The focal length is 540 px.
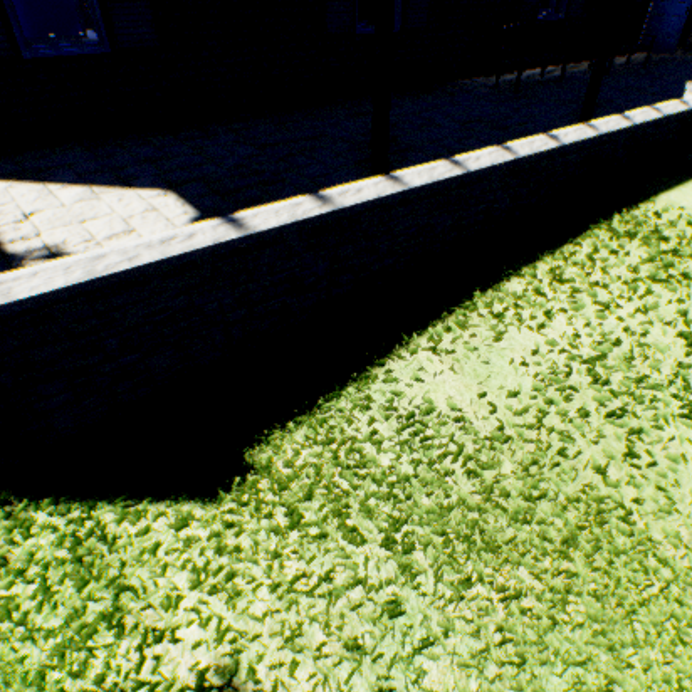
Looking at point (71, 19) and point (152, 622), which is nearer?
point (152, 622)

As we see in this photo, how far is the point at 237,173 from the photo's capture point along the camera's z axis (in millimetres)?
7275

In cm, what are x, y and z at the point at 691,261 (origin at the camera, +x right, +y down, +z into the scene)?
(401, -98, 585)

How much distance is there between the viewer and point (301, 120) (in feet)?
29.9

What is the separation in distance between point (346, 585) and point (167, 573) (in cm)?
120

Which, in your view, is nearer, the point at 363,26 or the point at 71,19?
the point at 363,26

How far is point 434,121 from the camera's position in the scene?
30.5 ft

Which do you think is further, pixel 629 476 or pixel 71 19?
pixel 71 19

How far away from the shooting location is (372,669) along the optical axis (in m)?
3.02

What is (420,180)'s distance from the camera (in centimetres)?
514

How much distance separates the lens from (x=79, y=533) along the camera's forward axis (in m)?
3.90

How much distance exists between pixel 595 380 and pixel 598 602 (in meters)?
2.00

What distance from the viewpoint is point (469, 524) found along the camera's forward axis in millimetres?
3521

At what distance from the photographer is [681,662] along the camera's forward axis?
109 inches

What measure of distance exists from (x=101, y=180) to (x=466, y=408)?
5268 mm

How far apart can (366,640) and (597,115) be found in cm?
1033

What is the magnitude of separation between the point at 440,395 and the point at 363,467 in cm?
96

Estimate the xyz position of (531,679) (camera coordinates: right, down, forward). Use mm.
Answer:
(1062, 1904, 2803)

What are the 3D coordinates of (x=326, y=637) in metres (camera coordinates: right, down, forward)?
(-0.10, 1.77, 3.15)

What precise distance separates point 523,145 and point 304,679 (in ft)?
18.1

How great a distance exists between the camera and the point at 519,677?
285 centimetres

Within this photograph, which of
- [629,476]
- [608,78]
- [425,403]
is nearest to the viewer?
[629,476]

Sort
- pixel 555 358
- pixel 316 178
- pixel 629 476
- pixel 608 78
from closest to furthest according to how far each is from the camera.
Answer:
pixel 629 476 < pixel 555 358 < pixel 316 178 < pixel 608 78
